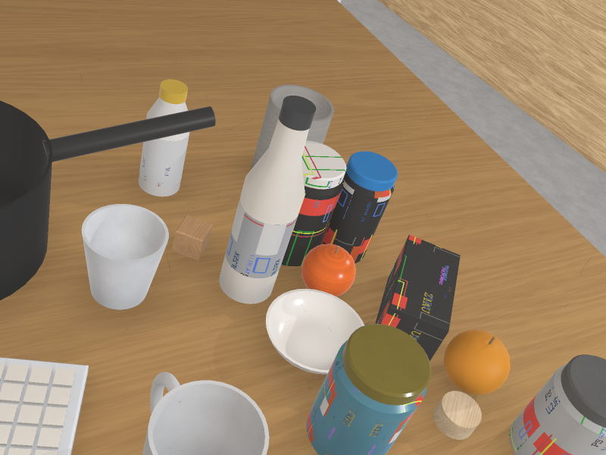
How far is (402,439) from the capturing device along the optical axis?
0.619 metres

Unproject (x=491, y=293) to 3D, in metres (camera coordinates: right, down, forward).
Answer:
(0.237, 0.082, 0.816)

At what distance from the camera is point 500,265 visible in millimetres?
864

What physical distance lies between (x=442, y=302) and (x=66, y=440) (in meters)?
0.379

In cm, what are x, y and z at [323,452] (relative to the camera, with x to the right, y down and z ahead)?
(1.8, 19.7, 57.1)

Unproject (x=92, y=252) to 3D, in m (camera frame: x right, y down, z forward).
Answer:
(-0.190, 0.022, 0.587)

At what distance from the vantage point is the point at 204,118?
0.684 meters

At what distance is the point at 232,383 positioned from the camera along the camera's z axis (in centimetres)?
61.5

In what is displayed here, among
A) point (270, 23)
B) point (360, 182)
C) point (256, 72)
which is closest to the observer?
point (360, 182)

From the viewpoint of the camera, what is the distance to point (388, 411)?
0.514m

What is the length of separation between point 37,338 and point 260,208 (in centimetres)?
23.6

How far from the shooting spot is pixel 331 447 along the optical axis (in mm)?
560

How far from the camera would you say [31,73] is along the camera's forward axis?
0.908 metres

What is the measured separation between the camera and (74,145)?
633 mm

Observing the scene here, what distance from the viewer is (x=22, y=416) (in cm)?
51.9

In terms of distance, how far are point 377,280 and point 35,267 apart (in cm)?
37.9

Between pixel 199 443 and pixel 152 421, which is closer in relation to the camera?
pixel 152 421

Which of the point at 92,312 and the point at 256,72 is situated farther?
the point at 256,72

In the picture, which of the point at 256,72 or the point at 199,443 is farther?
the point at 256,72

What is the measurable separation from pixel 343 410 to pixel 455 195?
0.512 metres

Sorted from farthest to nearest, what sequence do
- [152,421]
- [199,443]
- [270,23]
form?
[270,23] → [199,443] → [152,421]

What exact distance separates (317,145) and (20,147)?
312 millimetres

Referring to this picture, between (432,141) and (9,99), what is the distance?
24.99 inches
